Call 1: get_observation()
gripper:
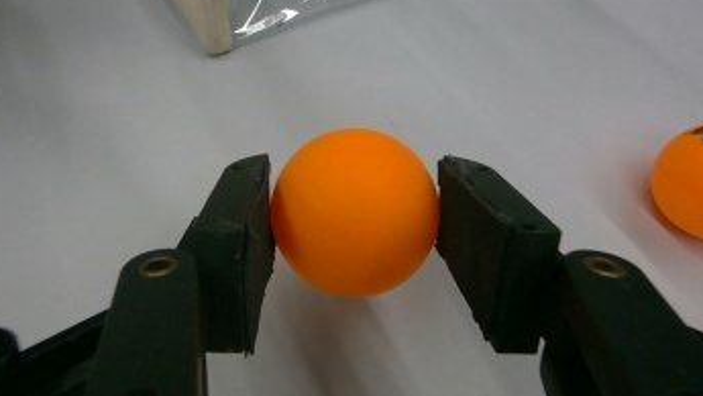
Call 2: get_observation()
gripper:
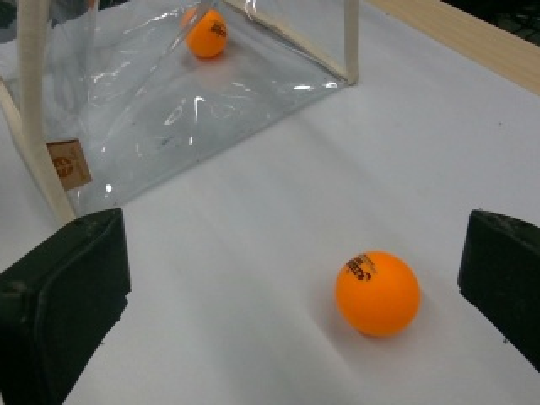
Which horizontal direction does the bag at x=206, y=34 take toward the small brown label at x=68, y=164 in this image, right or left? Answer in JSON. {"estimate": "left"}
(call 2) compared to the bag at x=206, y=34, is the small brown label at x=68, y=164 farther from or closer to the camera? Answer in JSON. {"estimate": "closer"}
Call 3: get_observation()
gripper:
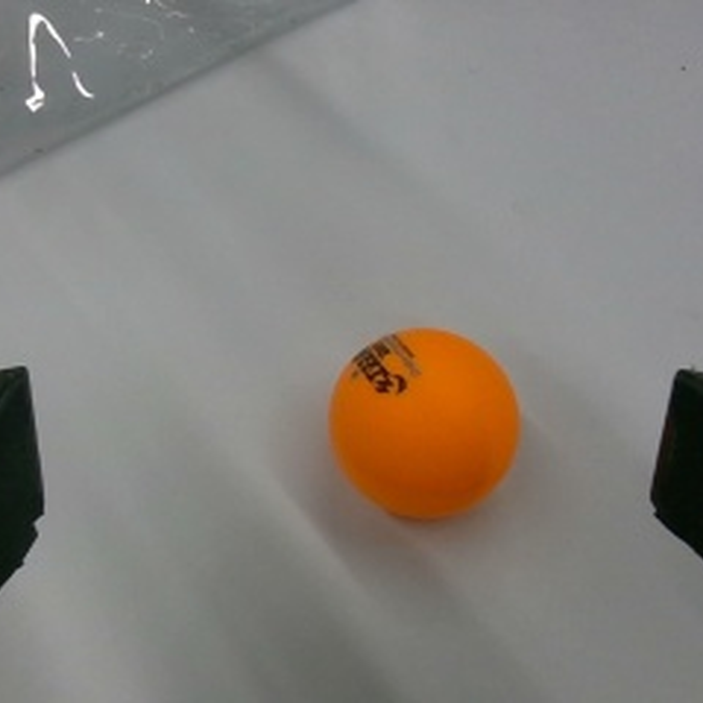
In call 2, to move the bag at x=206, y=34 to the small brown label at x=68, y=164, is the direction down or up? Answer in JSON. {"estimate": "down"}
